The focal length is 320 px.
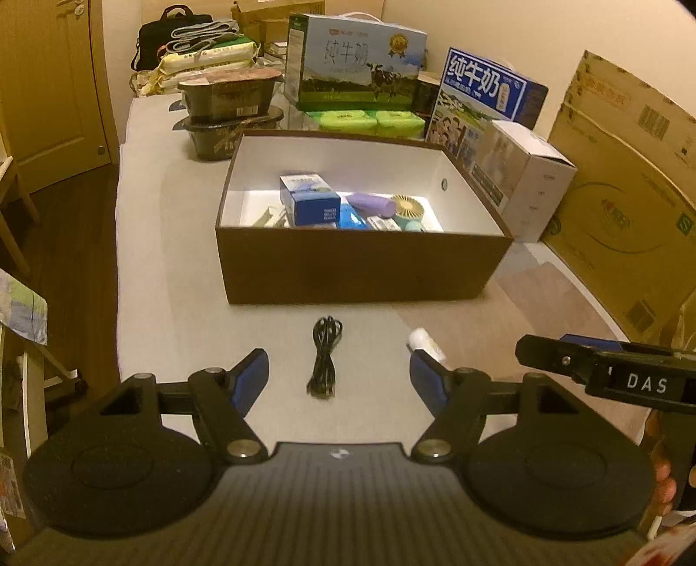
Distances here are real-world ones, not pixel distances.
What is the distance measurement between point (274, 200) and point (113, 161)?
5.101 feet

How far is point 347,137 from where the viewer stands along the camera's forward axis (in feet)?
1.596

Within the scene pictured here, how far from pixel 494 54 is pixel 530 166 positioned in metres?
0.964

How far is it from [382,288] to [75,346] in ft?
3.165

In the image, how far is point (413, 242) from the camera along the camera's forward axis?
1.102 feet

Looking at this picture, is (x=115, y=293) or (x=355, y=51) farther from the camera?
(x=115, y=293)

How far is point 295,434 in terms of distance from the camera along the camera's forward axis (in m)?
0.286

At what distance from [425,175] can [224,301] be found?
0.405m

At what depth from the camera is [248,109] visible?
22.08 inches

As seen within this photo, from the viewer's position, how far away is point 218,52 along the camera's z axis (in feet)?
2.826

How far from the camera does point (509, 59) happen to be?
917 millimetres

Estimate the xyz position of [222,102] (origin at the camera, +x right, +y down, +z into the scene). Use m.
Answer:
(-0.219, -0.327, 0.521)

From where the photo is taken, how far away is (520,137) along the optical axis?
44.7 cm

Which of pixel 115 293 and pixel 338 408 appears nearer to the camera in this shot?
pixel 338 408

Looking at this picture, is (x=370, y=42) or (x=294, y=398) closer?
(x=294, y=398)

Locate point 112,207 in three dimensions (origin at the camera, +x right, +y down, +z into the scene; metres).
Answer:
(-1.019, -0.308, 1.180)

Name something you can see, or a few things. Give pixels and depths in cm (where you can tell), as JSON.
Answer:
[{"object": "coiled black cable", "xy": [324, 355]}, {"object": "small fan", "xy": [407, 209], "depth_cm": 50.0}, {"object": "purple tube", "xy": [370, 203], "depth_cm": 49.6}, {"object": "small white bottle", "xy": [426, 342]}, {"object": "brown box", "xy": [361, 270], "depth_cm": 35.8}, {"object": "blue carton", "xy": [311, 205], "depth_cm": 42.8}]

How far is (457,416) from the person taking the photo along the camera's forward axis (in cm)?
7.2
